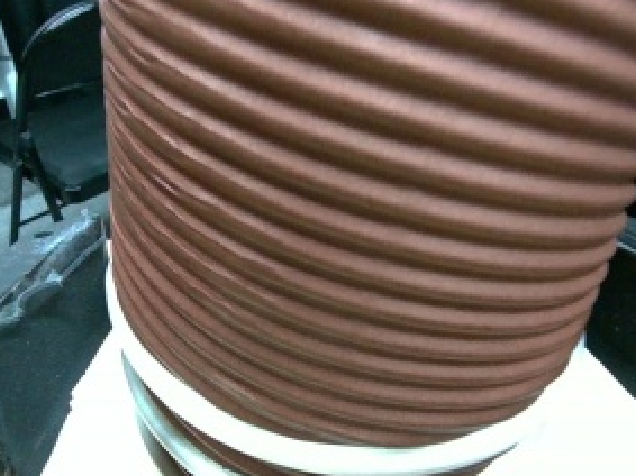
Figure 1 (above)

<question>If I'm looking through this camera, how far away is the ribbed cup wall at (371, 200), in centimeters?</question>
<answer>4.0 cm</answer>
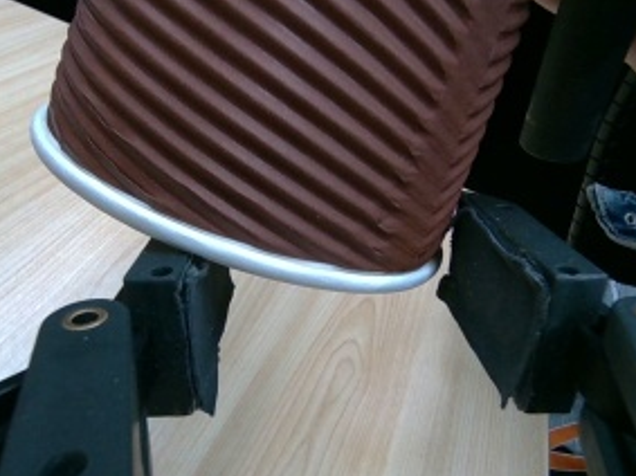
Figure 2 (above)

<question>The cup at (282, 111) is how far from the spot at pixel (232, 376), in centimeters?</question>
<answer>19.5 cm</answer>
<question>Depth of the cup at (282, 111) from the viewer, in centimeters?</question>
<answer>7.6 cm</answer>
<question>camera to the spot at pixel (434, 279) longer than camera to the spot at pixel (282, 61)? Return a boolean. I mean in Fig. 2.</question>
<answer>True</answer>
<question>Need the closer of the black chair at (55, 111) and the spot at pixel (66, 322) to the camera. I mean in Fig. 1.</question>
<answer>The spot at pixel (66, 322)</answer>
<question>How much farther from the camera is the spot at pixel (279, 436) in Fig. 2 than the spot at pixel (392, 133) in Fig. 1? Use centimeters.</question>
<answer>19.0 cm</answer>
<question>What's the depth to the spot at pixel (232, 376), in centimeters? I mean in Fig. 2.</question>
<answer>24.5 cm</answer>
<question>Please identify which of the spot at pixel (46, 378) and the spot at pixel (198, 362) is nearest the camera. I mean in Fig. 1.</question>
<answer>The spot at pixel (198, 362)</answer>
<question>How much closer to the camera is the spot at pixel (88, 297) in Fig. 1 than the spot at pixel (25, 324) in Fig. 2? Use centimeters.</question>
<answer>15.3 cm</answer>
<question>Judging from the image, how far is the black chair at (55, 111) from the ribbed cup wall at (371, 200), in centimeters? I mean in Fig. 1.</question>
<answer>146.4 cm</answer>
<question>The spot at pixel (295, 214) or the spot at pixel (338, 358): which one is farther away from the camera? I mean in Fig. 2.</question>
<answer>The spot at pixel (338, 358)</answer>
